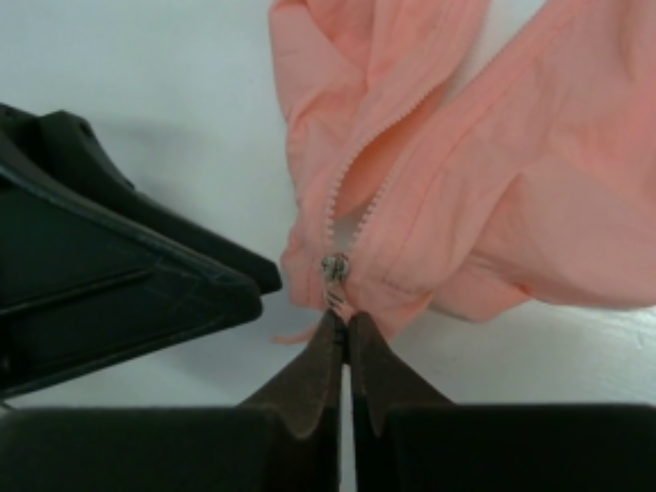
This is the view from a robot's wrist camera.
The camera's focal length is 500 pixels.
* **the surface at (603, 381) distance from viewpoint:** 20.3 cm
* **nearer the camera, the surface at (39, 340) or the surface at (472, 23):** the surface at (39, 340)
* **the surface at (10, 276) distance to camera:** 15.1 cm
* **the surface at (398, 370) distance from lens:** 9.5 cm
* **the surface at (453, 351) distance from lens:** 23.1 cm
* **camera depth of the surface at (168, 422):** 3.4 cm
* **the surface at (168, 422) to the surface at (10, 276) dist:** 14.4 cm
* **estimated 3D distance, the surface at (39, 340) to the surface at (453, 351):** 16.8 cm
